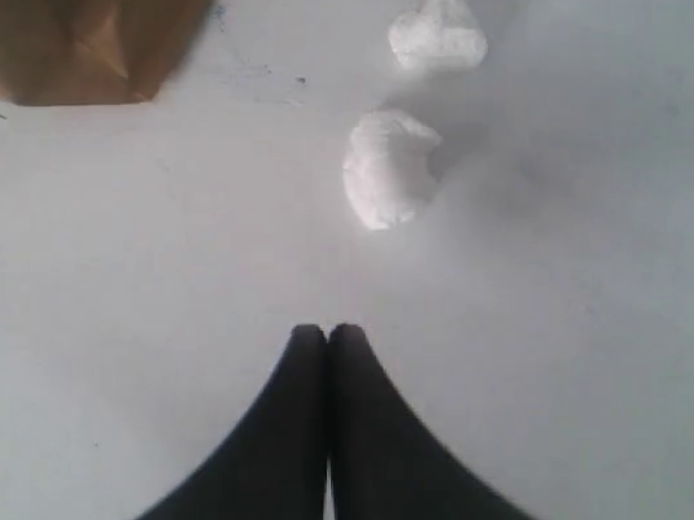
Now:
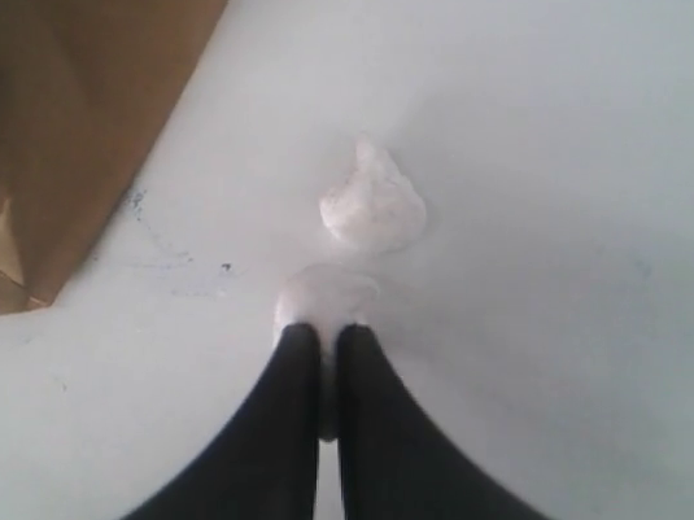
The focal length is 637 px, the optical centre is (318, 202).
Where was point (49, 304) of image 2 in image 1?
[150, 99]
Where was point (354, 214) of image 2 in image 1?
[423, 42]
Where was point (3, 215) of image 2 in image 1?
[111, 17]
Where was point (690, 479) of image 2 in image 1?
[675, 279]
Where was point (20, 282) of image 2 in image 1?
[125, 76]
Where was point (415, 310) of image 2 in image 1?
[466, 131]
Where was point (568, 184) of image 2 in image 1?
[622, 28]
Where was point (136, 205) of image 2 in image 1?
[219, 18]
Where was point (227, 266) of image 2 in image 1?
[302, 80]
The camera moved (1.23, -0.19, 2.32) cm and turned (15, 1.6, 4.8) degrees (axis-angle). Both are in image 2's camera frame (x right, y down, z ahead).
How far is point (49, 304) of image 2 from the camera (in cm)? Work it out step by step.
In image 1: (150, 99)
Lens distortion: small
With the camera's turn undone = (150, 99) rotated by (-15, -1.6, -4.8) degrees = (131, 282)
Disparity in x = 131 − 49 = 82 px
Pixels from centre = 131 − 318 = -187 px
Depth = (focal length × move right − pixels from centre × move ahead) / disparity = (637 × 1.23 − (-187) × 2.32) / 82 = (783.51 − (-433.84)) / 82 = 1217.35 / 82 = 14.8 cm
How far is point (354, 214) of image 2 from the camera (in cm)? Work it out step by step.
In image 1: (423, 42)
Lens distortion: small
With the camera's turn undone = (423, 42) rotated by (-15, -1.6, -4.8) degrees = (395, 205)
Disparity in x = 395 − 354 = 41 px
Pixels from centre = 395 − 318 = 77 px
Depth = (focal length × move right − pixels from centre × move ahead) / disparity = (637 × 1.23 − 77 × 2.32) / 41 = (783.51 − 178.64) / 41 = 604.87 / 41 = 14.8 cm
